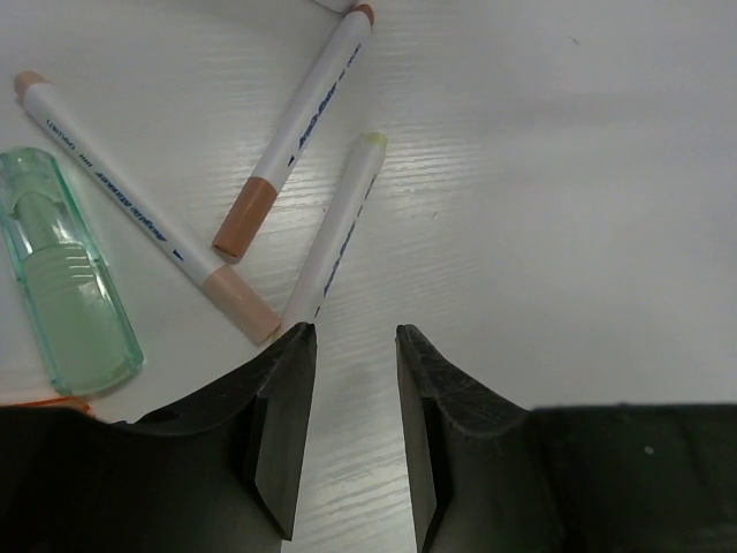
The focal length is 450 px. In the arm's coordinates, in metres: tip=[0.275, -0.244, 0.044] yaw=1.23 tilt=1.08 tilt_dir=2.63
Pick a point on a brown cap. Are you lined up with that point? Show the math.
Brown cap: pixel (251, 206)
Where the gripper would land if lowered straight down: (332, 336)
Offset right in the picture ≈ -0.034 m
Offset up in the picture ≈ 0.047 m
Picture right, in the arm's axes = (cos(yaw), sin(yaw)) = (cos(1.23), sin(1.23)) = (0.334, 0.942)
Picture up, in the arm's axes = (-sin(yaw), cos(yaw)) = (-0.942, 0.334)
Move = offset right × picture right + offset up × picture up = -0.034 × (0.334, 0.942) + 0.047 × (-0.942, 0.334) = (-0.056, -0.016) m
Goal = tip + move = (0.275, -0.244) + (-0.056, -0.016) = (0.219, -0.260) m
Distance to move = √((-0.056)² + (-0.016)²) = 0.058 m
Lined up (within 0.02 m)? 0.058 ≥ 0.02, so no
